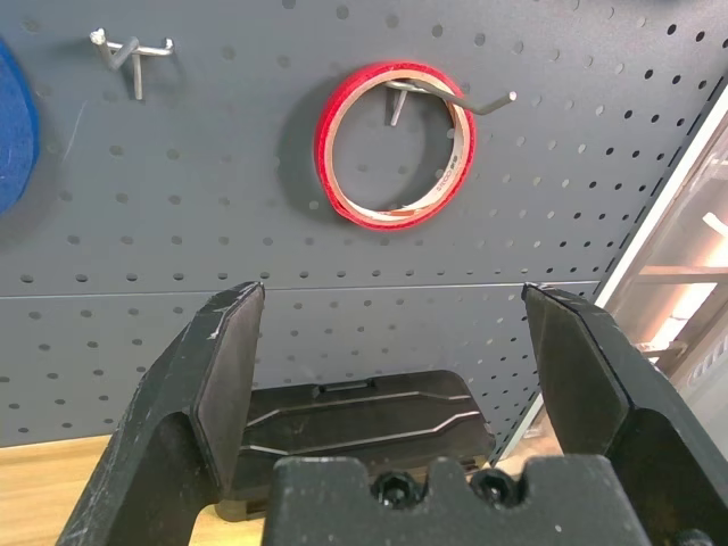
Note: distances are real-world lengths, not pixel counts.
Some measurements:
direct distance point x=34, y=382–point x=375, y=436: 214 mm
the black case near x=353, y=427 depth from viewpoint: 308 mm
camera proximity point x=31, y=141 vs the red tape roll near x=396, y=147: Point x=31, y=141
